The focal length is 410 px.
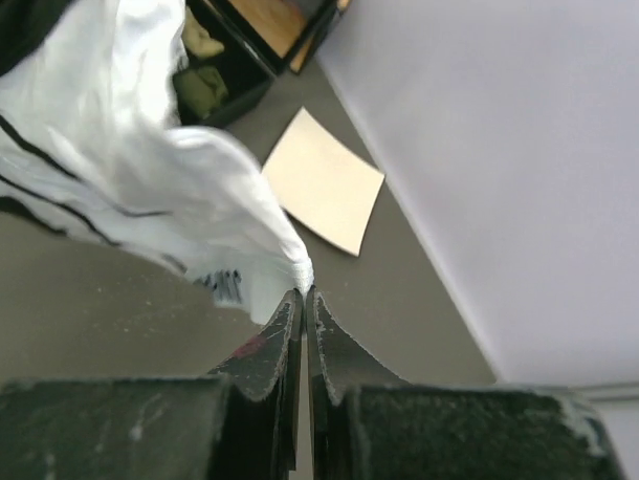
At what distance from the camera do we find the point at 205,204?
0.149m

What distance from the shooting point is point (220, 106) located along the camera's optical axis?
1.998ft

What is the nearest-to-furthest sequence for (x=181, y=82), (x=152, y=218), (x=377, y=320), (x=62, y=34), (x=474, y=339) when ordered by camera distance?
(x=62, y=34)
(x=152, y=218)
(x=181, y=82)
(x=377, y=320)
(x=474, y=339)

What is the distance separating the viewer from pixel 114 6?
123 mm

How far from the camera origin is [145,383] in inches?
1.31

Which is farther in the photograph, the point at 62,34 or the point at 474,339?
the point at 474,339

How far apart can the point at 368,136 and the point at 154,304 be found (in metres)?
0.559

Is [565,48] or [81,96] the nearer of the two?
[81,96]

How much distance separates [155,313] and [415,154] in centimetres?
57.2

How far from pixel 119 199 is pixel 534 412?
0.495 ft

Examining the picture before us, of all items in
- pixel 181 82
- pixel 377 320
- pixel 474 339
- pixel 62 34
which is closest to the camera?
pixel 62 34

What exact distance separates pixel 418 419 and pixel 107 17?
14.3 cm

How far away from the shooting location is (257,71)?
0.662 meters

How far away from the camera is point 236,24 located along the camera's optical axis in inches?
25.76

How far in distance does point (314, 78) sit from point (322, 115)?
93mm

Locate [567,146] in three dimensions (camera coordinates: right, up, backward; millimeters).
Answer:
(385, 146, -636)

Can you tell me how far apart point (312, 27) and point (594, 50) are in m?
0.401

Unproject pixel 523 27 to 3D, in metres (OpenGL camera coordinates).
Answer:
(0.312, 0.325, -0.627)

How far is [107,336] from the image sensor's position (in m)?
0.463

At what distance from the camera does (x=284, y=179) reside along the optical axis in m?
0.676

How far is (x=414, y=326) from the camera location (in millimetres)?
736

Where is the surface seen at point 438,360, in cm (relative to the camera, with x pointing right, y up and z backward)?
(21.5, -21.7, -73.9)

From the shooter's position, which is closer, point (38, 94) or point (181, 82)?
point (38, 94)
